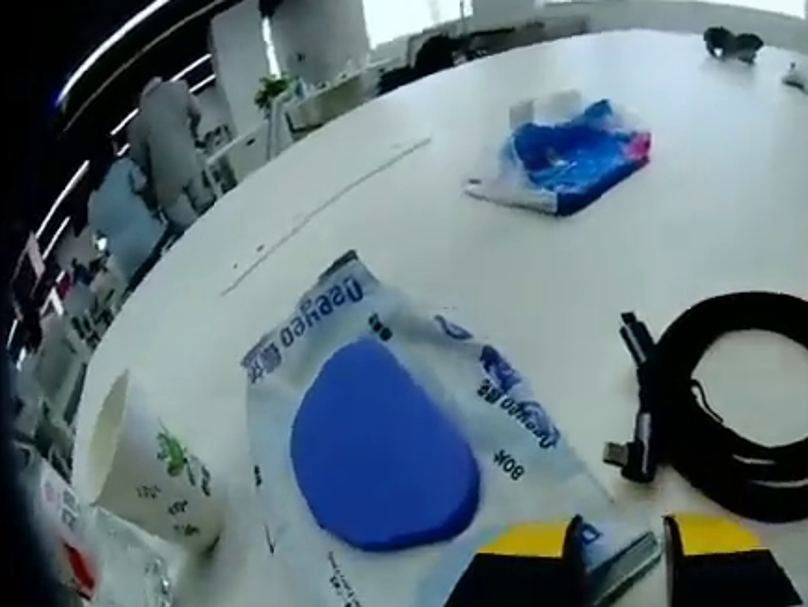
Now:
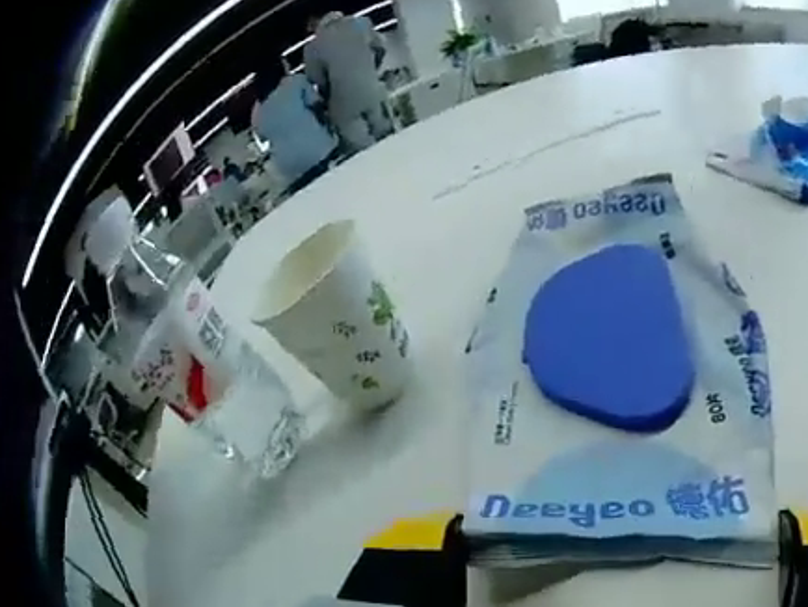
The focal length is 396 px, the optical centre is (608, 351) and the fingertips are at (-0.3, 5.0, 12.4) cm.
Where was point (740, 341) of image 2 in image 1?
[491, 385]
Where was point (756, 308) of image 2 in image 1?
[493, 341]
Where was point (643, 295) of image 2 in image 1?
[381, 392]
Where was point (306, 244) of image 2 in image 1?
[107, 404]
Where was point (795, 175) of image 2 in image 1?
[550, 184]
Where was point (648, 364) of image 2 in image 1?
[423, 461]
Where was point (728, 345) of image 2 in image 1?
[483, 395]
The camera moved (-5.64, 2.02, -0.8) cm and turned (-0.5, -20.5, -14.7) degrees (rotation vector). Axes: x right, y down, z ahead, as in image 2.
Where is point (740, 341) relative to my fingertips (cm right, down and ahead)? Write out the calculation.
Match in image 1: (491, 385)
Lens distortion: too large to triangulate
Depth: about 16.4 cm
Right of the camera: about 5.7 cm
Down from the camera: about -0.4 cm
From the fingertips = (right, down, depth) - fingertips = (5.7, -0.4, 16.4) - (-0.3, 5.0, 12.4) = (6.0, -5.4, 4.0) cm
Between the fingers? no
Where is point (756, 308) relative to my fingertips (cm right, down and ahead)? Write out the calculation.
Match in image 1: (493, 341)
Lens distortion: too large to triangulate
Depth: about 18.8 cm
Right of the camera: about 7.4 cm
Down from the camera: about -2.2 cm
From the fingertips = (right, down, depth) - fingertips = (7.4, -2.2, 18.8) - (-0.3, 5.0, 12.4) = (7.7, -7.2, 6.4) cm
Between the fingers? no
